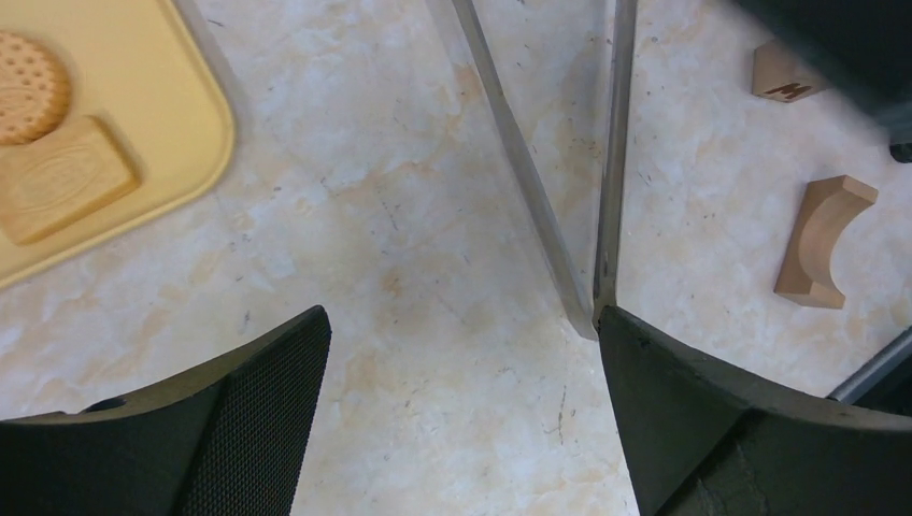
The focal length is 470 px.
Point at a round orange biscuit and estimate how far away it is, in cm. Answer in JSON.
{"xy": [32, 72], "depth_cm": 19.5}
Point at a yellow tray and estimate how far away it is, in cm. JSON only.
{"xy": [122, 40], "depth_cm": 21.1}
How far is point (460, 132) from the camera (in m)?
0.246
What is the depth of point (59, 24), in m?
0.207
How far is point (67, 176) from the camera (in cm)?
19.8
